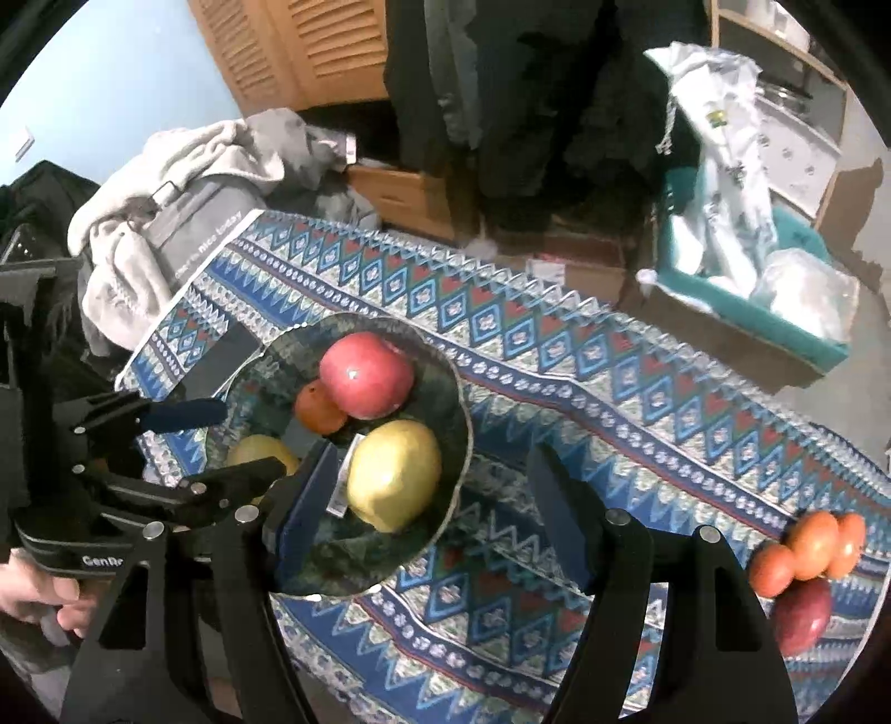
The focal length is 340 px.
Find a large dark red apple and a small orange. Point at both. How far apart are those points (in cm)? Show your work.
Large dark red apple: pixel (366, 375), depth ≈ 25.1 cm
Small orange: pixel (317, 411), depth ≈ 27.6 cm
Gap across the image ≈ 5.8 cm
Depth gap = 27.6 - 25.1 = 2.5 cm
Distance = √(gap across the image² + depth gap²) = √(5.8² + 2.5²) = 6.3 cm
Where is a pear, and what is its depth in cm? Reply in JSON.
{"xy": [397, 463], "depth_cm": 21.1}
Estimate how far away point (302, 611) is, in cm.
20.7
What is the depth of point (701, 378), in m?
0.227
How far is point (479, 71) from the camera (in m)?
0.332
